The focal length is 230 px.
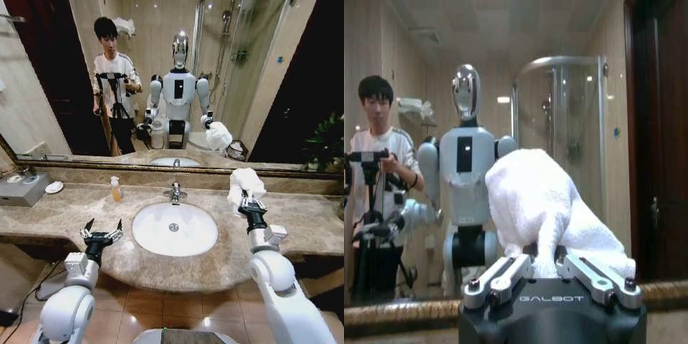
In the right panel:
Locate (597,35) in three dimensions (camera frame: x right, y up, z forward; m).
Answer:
(0.840, 1.040, 2.317)

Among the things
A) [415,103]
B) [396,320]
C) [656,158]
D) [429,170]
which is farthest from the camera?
[415,103]

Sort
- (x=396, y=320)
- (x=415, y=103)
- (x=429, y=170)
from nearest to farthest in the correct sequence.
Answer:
1. (x=396, y=320)
2. (x=429, y=170)
3. (x=415, y=103)

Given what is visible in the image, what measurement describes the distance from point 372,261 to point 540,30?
6.993 feet

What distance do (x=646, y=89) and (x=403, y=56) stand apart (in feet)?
7.043

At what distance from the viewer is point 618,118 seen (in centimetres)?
188.8

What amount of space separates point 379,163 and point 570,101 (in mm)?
1739

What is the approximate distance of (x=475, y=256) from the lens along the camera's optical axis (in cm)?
115.4

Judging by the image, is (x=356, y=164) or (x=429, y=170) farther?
(x=356, y=164)

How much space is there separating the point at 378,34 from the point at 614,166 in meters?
2.099

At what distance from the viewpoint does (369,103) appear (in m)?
1.538

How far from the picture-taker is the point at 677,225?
1327 millimetres

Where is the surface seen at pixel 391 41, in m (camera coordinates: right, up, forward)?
(-1.070, 0.848, 2.085)

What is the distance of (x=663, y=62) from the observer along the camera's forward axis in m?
1.436

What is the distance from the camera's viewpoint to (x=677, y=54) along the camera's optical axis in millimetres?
1308

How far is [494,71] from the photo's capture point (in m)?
2.921

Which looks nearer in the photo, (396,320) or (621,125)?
(396,320)

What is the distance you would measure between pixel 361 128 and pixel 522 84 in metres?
1.476

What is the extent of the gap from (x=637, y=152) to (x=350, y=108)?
87.50 inches

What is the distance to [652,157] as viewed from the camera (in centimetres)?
155.4

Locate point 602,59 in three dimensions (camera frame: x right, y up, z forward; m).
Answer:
(0.840, 0.817, 2.199)

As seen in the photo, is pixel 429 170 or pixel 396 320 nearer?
pixel 396 320

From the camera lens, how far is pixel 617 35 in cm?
192.0
